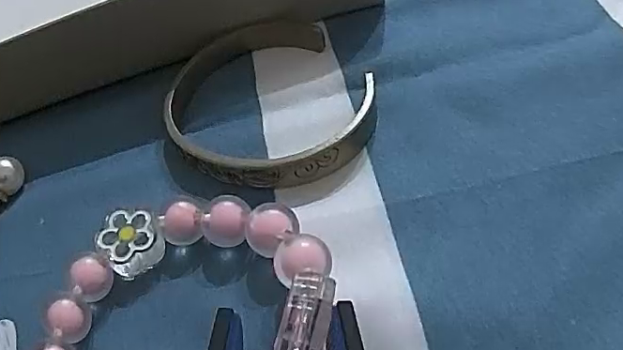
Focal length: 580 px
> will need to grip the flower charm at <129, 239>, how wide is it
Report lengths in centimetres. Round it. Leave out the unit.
2
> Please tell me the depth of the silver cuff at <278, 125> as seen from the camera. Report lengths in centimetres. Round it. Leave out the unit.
18
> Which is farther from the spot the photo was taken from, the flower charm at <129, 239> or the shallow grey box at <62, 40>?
shallow grey box
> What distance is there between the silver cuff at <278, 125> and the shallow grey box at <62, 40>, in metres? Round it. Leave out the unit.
0.08
